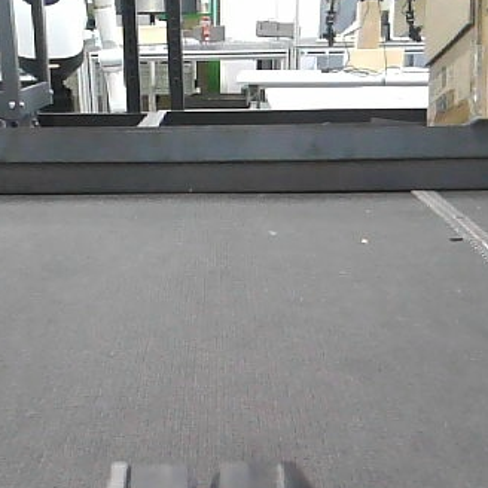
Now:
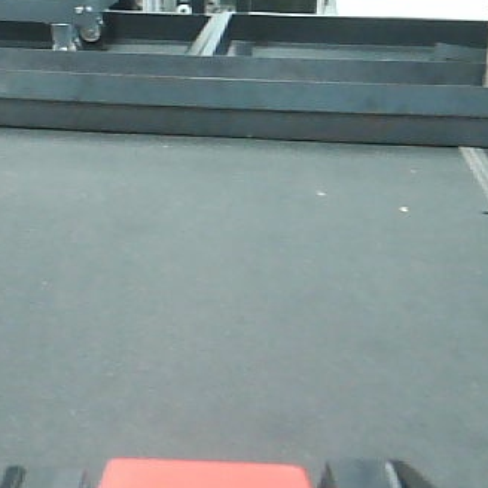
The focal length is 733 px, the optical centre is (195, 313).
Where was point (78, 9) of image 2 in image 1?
[10, 104]
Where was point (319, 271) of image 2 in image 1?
[280, 298]
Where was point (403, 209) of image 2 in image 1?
[364, 240]
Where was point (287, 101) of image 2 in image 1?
[229, 151]
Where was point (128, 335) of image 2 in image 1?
[55, 371]
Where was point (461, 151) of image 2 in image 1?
[415, 193]
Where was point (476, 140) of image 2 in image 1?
[429, 183]
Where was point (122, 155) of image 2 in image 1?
[53, 211]
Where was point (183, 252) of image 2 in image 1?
[122, 289]
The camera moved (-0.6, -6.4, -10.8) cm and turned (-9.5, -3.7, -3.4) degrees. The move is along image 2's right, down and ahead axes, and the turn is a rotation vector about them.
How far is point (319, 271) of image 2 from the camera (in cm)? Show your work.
Match in image 1: (280, 298)
Lens distortion: small
Corrected for the turn = (280, 298) rotated by (9.5, 3.7, 3.4) degrees = (335, 181)
Parallax in y = 181 − 271 = -90 px
Pixels from centre = 181 − 313 = -132 px
Depth = (focal length × move down − pixels from centre × move ahead) / parallax = (733 × (-6.4) − (-132) × (-10.8)) / (-90) = (-4691.2 − 1425.6) / (-90) = -6116.8 / (-90) = 68.0 cm
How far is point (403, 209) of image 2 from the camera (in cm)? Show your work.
Match in image 1: (364, 240)
Lens distortion: small
Corrected for the turn = (364, 240) rotated by (9.5, 3.7, 3.4) degrees = (429, 124)
Parallax in y = 124 − 209 = -85 px
Pixels from centre = 124 − 313 = -189 px
Depth = (focal length × move down − pixels from centre × move ahead) / parallax = (733 × (-6.4) − (-189) × (-10.8)) / (-85) = (-4691.2 − 2041.2) / (-85) = -6732.4 / (-85) = 79.2 cm
